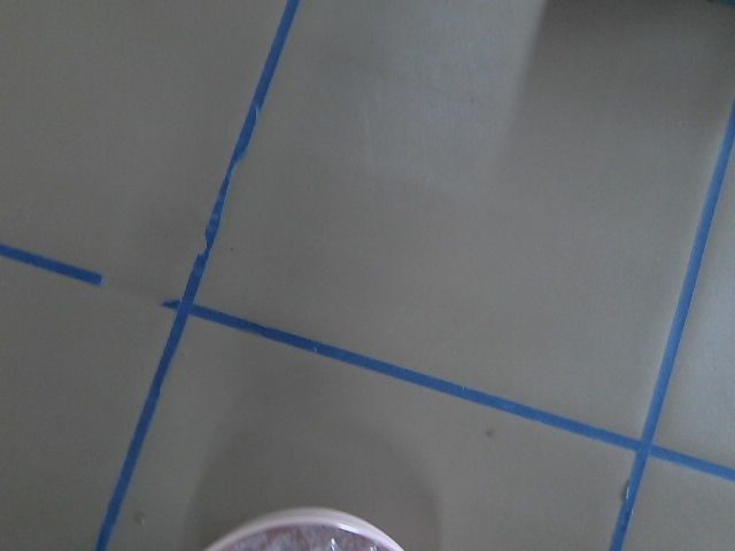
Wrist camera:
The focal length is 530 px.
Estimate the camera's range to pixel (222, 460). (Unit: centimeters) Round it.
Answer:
Looks like 43 centimeters.
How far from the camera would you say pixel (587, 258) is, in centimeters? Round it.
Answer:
Close to 46 centimeters.
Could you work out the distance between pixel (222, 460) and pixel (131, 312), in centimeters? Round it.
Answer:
About 14 centimeters apart.
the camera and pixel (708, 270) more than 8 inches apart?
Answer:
Yes
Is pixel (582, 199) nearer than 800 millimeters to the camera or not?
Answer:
Yes
